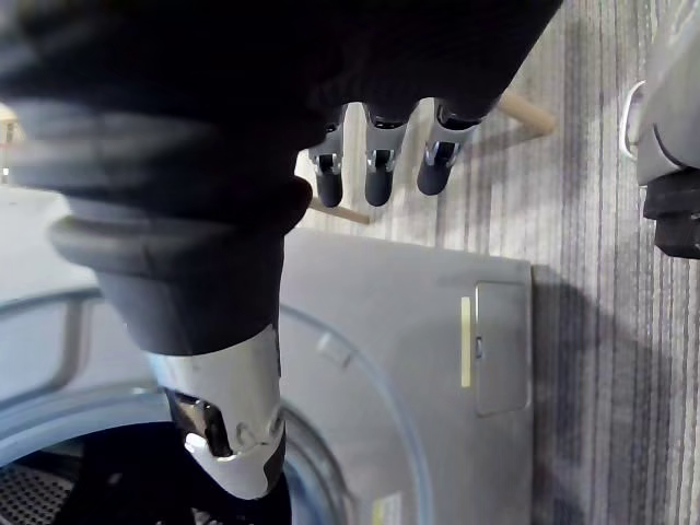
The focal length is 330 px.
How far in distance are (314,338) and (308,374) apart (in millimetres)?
28

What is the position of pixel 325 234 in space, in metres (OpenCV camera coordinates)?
(-0.013, -0.033, 0.274)

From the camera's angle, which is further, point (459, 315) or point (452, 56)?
point (459, 315)

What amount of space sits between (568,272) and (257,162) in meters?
0.456

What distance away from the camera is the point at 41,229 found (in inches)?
7.25

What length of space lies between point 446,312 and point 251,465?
298 mm

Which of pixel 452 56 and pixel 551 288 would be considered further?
pixel 551 288

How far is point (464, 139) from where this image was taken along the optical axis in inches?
4.93

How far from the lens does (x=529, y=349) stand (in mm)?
398

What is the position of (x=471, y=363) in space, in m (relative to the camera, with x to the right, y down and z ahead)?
(0.138, 0.094, 0.348)

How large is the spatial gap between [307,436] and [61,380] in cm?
16.6

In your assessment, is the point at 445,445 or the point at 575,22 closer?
the point at 445,445

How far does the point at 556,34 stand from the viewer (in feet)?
1.426

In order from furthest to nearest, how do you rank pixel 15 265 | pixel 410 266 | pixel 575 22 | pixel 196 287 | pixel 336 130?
1. pixel 575 22
2. pixel 410 266
3. pixel 15 265
4. pixel 336 130
5. pixel 196 287

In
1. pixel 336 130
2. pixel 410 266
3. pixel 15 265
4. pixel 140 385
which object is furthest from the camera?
pixel 410 266

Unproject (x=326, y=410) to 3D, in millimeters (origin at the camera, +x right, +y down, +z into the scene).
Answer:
(-12, 110, 268)

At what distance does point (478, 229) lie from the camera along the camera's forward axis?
0.518 meters

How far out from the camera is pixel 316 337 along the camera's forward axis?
0.265 m

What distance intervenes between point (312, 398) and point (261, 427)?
0.696 ft

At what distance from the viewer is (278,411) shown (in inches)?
2.64

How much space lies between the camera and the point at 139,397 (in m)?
0.208

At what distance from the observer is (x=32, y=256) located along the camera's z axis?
0.596 feet

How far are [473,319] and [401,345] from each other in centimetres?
9.8
